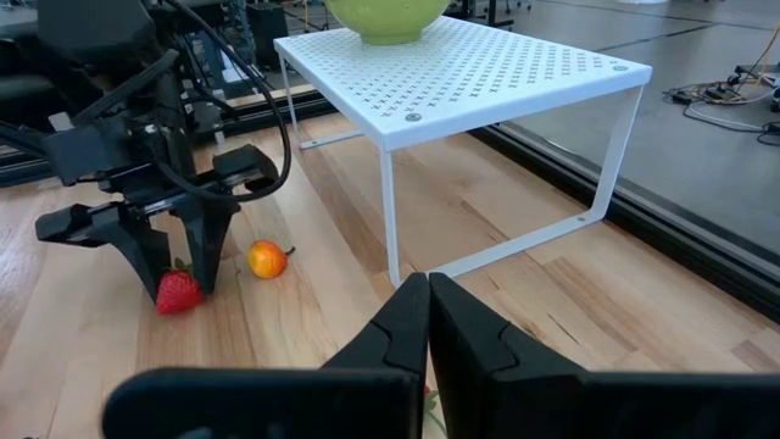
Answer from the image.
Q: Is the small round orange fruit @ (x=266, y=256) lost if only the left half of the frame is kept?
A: no
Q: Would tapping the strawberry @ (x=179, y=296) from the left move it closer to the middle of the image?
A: yes
